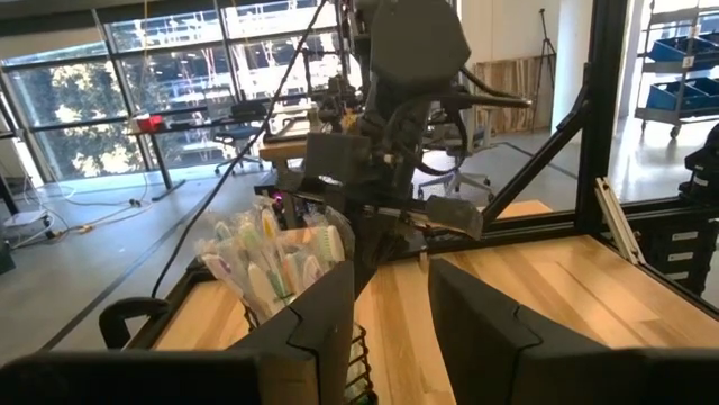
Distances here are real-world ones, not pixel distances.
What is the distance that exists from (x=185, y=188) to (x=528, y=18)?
14.803 ft

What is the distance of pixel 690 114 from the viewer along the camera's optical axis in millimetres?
3535

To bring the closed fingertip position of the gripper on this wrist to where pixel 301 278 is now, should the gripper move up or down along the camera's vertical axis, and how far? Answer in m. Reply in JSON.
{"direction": "down", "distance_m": 0.042}

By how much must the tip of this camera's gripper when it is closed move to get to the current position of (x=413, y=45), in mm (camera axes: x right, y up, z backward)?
(24, 123, -125)

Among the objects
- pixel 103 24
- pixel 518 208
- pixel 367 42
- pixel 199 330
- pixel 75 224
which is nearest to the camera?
pixel 367 42

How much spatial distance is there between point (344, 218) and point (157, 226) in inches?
144.08

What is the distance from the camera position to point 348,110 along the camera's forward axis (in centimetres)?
202.5

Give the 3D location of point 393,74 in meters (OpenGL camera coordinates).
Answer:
(0.021, 0.085, -0.235)

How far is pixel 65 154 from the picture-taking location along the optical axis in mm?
4425

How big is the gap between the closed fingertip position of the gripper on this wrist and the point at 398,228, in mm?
184

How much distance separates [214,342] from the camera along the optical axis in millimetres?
501

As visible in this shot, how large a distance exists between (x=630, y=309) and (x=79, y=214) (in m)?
4.86

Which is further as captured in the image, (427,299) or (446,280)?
(427,299)

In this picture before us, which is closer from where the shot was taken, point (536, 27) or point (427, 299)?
point (427, 299)

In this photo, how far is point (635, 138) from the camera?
379.9 centimetres

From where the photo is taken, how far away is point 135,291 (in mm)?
2354

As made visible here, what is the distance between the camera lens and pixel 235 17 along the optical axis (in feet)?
13.20

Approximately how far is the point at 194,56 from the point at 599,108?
4.52 m

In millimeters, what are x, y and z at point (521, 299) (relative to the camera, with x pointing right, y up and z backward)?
(225, -132, -509)

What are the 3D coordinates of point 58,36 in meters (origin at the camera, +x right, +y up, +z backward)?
(-3.434, 1.920, -4.081)

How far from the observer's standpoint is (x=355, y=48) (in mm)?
310

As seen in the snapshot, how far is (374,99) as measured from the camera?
28.3 centimetres

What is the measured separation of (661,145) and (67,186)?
22.777ft

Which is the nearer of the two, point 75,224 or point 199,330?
point 199,330

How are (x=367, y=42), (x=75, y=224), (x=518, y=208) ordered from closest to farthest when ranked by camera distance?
(x=367, y=42), (x=518, y=208), (x=75, y=224)

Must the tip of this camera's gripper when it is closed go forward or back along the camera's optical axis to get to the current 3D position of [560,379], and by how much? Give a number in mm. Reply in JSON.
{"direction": "back", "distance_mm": 61}

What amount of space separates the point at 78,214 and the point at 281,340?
493.3cm
